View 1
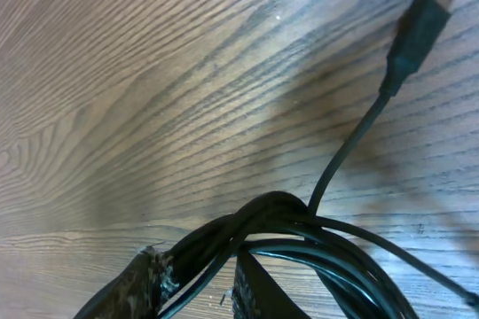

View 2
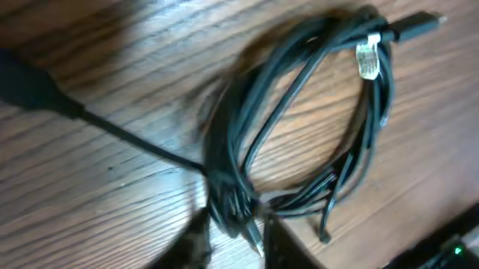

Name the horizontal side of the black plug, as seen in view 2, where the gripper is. Right
